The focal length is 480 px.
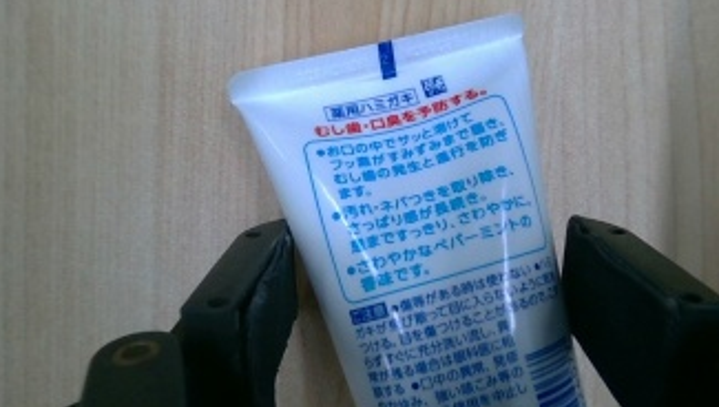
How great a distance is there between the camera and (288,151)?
0.313ft

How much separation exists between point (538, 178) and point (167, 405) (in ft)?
0.24

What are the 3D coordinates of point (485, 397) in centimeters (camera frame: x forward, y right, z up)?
(8.0, 2.2, -3.3)

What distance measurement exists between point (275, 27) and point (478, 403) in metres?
0.09

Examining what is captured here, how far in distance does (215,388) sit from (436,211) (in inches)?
1.87

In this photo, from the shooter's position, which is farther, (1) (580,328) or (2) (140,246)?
(2) (140,246)

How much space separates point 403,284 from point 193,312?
3.7cm

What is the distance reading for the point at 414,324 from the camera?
0.08m

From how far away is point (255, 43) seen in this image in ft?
0.35

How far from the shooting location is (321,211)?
9.1 cm

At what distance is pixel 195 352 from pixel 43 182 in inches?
2.65

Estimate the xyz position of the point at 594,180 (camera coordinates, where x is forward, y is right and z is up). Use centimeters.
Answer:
(10.9, 5.5, 0.5)

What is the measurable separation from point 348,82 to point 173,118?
0.130 ft

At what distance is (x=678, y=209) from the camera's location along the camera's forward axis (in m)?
0.11

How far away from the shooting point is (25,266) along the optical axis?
0.11 m

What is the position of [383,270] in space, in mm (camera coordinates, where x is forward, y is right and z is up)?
(86, 5, -12)

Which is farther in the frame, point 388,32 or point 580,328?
point 388,32

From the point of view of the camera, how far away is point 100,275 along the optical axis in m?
0.11

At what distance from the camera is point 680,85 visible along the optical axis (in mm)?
108

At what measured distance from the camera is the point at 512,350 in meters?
0.08

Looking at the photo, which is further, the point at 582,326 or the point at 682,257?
the point at 682,257
